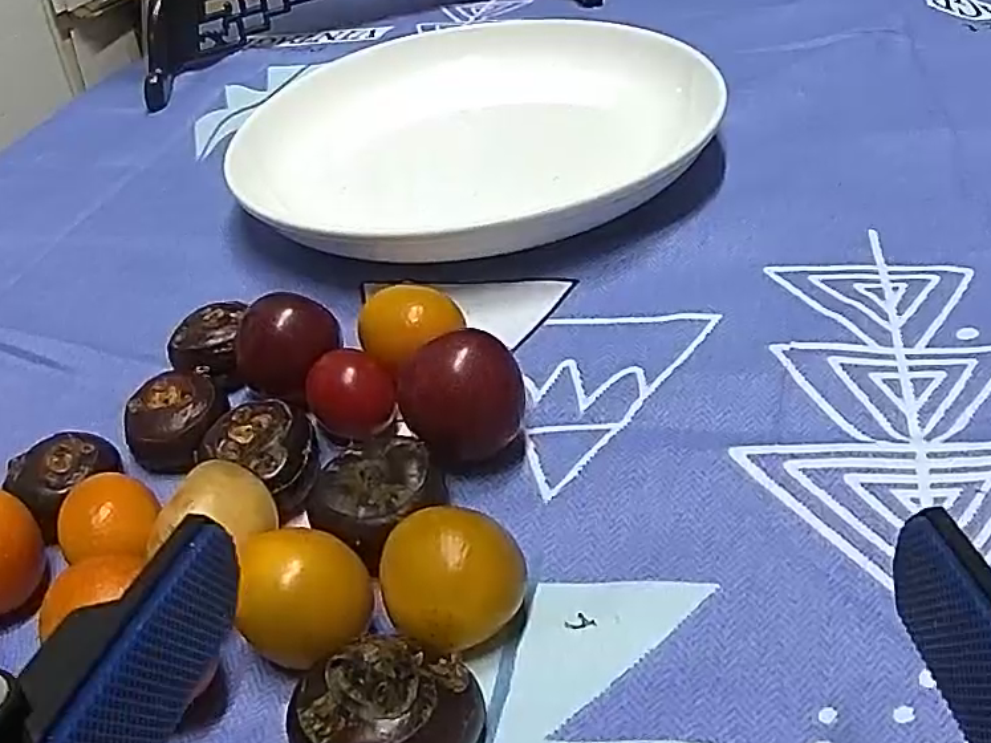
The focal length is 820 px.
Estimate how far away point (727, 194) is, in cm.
37.5
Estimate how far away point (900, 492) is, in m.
0.220
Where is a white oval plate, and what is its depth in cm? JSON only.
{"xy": [466, 143], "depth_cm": 43.4}
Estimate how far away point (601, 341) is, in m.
0.298
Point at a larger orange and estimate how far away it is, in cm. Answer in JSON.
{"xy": [303, 604], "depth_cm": 17.8}
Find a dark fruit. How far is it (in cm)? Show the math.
Location: (458, 394)
Edge pixels: (421, 348), (510, 441)
Apparent size = √((510 − 421)² + (441 − 348)²) = 129 px
Actual size ≈ 3.8 cm
Depth = focal length × actual size ÷ apparent size = 820 × 3.8 ÷ 129 = 24.2 cm
